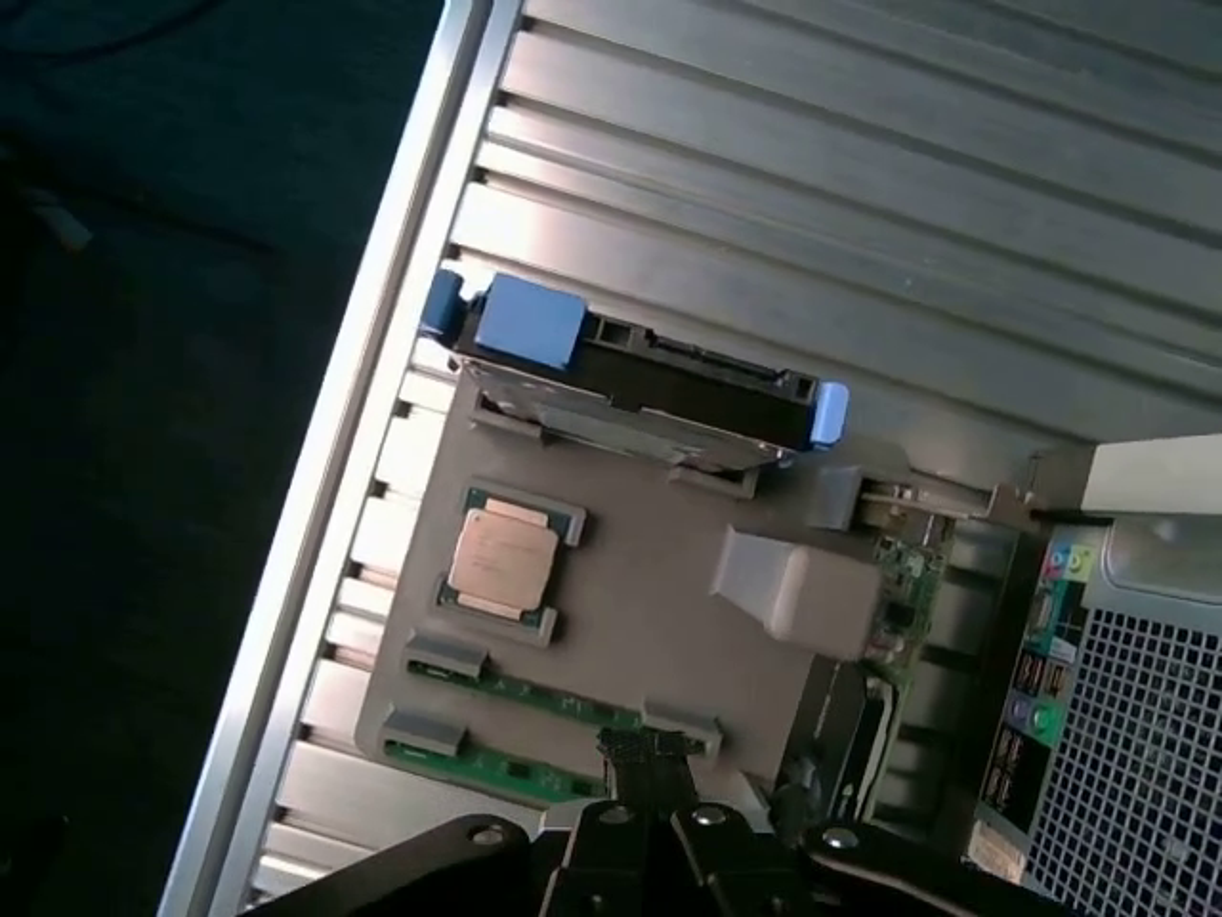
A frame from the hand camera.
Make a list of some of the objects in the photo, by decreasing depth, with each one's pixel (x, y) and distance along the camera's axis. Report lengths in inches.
green RAM stick: [516, 690], 13.1 in
green RAM stick: [497, 772], 12.9 in

